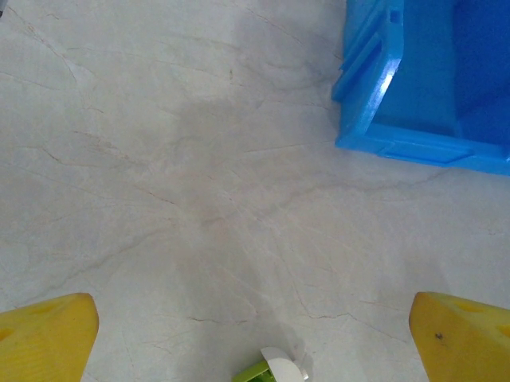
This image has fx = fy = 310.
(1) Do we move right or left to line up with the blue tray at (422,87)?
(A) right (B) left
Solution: (A) right
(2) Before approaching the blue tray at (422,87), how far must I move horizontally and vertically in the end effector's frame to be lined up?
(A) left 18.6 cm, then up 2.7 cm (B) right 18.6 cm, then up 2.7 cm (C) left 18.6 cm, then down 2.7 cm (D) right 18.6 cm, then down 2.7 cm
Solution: (B) right 18.6 cm, then up 2.7 cm
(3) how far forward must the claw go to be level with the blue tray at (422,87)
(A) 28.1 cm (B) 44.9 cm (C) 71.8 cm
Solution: (A) 28.1 cm
